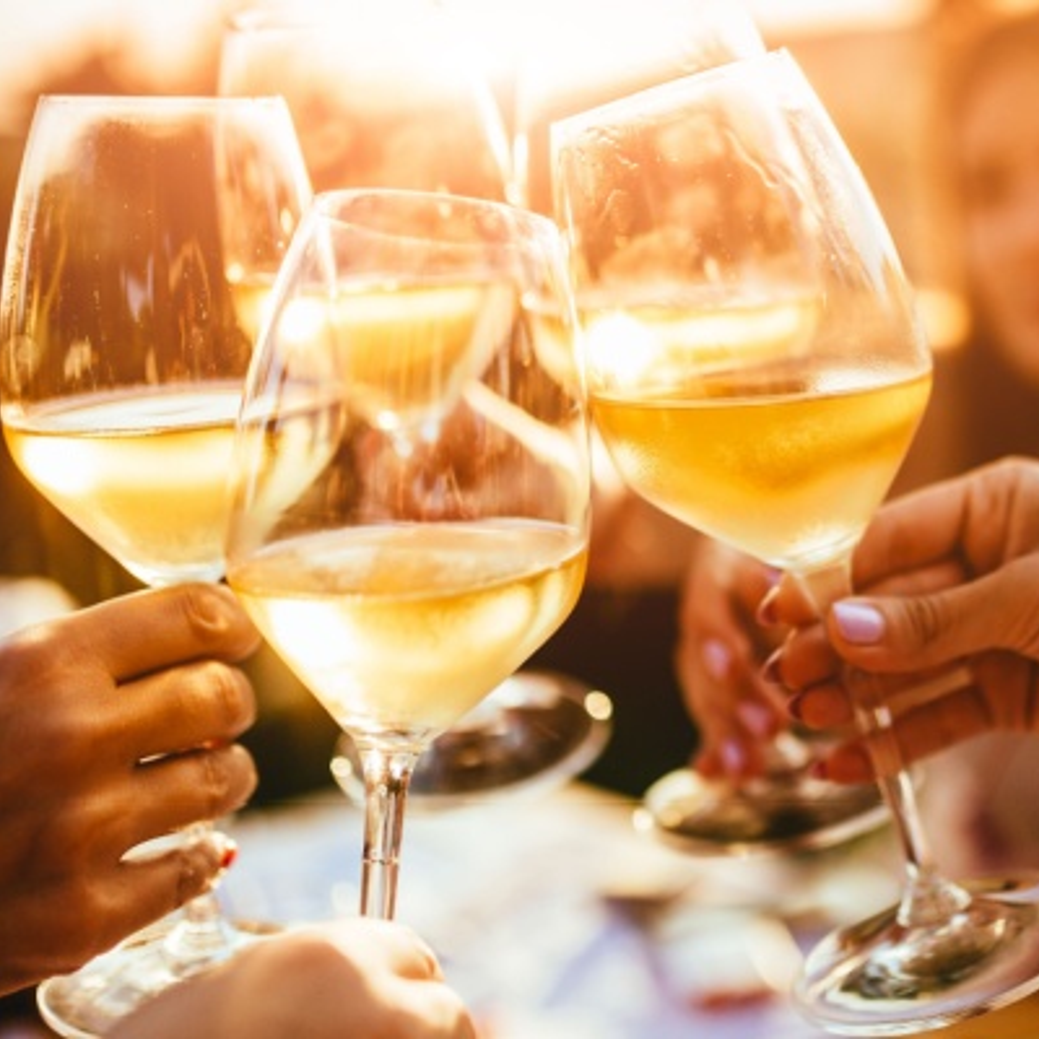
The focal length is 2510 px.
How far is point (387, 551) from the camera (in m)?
0.558
